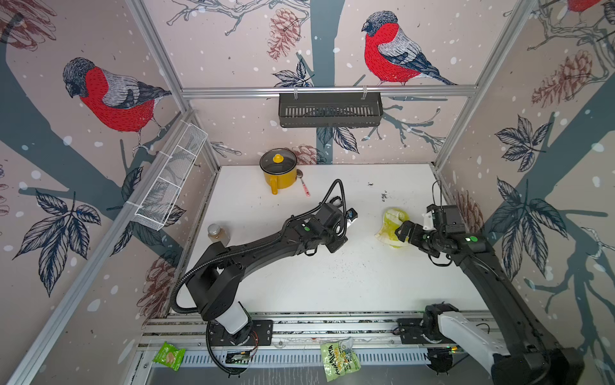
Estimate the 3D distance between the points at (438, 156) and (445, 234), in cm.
75.3
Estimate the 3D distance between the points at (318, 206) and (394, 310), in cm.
47.5
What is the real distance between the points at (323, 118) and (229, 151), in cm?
52.2
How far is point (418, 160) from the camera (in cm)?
126.4
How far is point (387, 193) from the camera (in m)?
1.113
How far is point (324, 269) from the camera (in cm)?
88.7
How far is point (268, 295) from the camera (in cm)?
84.7
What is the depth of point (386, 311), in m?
0.801
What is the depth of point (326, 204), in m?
0.653
